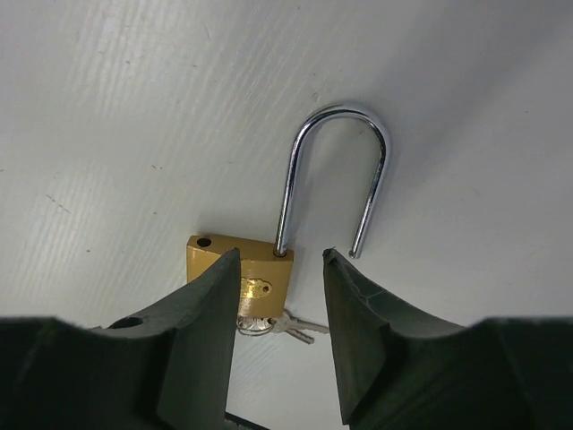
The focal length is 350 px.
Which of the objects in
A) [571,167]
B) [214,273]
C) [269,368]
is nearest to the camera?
[214,273]

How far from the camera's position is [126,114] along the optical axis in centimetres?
15.8

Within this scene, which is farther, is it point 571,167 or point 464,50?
point 571,167

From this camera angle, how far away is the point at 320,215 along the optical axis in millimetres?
179

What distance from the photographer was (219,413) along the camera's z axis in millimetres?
98

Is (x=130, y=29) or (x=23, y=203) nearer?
(x=130, y=29)

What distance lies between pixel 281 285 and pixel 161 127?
100 mm

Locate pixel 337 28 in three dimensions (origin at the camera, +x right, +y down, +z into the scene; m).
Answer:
(0.020, -0.072, 0.133)

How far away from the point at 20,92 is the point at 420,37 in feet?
0.571

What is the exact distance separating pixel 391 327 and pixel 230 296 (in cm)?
5.7

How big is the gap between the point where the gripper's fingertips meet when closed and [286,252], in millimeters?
39

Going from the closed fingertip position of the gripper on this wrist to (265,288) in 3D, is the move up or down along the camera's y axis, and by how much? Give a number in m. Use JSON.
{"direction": "down", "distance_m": 0.022}

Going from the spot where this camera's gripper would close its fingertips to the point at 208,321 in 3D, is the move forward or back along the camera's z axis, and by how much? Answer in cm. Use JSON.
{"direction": "back", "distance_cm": 6.6}

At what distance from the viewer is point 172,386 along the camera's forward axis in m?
0.060

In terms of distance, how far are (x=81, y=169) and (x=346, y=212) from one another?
136mm

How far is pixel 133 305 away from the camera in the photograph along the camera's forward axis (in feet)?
0.749

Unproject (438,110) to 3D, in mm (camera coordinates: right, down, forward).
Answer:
(64, -45, 147)

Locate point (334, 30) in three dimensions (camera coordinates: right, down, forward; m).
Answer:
(0.019, -0.071, 0.134)

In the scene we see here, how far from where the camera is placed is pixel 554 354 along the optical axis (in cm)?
3.3

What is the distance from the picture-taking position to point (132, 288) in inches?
8.66

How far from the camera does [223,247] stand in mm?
182

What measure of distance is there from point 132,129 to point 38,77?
0.044 meters

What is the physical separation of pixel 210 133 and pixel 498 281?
0.173 m

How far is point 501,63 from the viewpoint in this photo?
0.135 m

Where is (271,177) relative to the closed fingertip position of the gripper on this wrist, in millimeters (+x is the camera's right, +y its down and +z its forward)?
(-5, -35, 20)

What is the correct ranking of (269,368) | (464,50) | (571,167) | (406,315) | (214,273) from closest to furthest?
(406,315), (214,273), (464,50), (571,167), (269,368)
